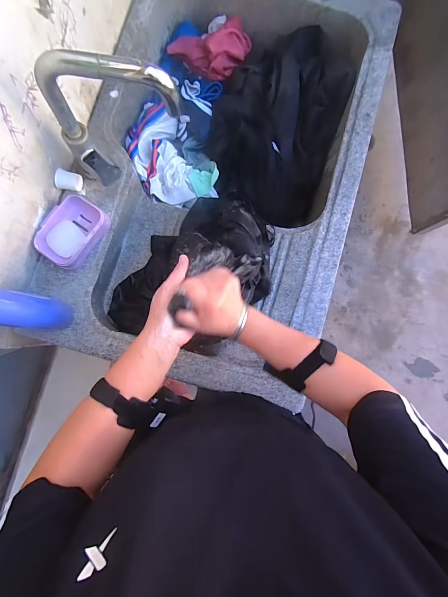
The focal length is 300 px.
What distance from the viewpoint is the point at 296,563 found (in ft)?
0.64

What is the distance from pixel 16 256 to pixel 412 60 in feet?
5.52

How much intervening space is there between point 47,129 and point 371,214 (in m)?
1.37

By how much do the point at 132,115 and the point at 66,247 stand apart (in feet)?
1.18

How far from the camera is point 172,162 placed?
67.6 cm

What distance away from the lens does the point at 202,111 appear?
66.9 cm

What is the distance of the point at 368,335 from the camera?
4.386 ft

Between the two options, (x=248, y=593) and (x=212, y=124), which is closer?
(x=248, y=593)

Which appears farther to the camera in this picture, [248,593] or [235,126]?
[235,126]

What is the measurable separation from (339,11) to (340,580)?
0.93 m

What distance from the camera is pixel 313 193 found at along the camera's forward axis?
72.3 centimetres

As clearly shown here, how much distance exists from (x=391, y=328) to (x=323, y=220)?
1.00 m

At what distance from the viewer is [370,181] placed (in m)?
1.44

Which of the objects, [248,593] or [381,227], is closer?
[248,593]

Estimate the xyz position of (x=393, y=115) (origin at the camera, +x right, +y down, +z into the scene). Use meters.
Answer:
(0.784, -0.850, 1.371)

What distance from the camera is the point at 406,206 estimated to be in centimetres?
139.0

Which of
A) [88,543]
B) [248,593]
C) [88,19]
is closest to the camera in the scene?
[248,593]

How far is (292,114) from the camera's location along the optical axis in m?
0.65

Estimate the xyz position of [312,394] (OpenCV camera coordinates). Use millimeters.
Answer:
(115, 124, 384)

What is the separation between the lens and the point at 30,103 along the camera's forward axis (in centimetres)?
43.7

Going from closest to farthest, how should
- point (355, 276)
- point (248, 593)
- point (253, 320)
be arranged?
point (248, 593) → point (253, 320) → point (355, 276)

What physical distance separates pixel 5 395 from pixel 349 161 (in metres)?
1.56

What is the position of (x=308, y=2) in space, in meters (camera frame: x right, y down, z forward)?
(0.182, -0.637, 0.637)
